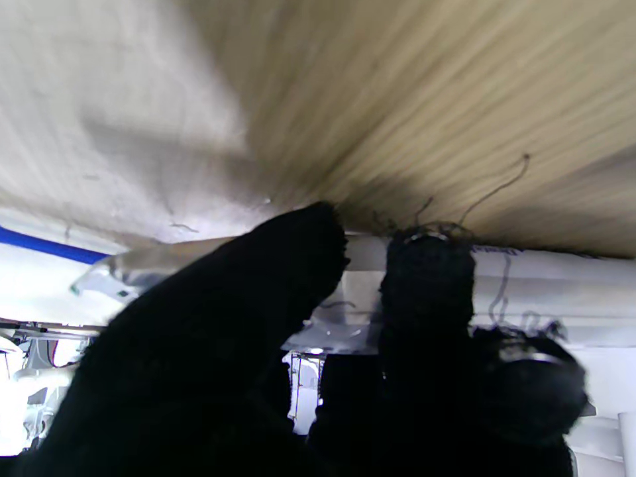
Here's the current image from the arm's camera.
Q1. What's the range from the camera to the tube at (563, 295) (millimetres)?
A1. About 103 millimetres from the camera.

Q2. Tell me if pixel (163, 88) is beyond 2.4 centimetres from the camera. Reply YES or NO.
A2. YES

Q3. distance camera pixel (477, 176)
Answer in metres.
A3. Maybe 0.075 metres.

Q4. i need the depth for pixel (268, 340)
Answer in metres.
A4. 0.067 metres.

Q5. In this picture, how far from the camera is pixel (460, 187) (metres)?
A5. Its depth is about 0.080 metres.

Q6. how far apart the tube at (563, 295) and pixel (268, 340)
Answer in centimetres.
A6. 9.1 centimetres or so.

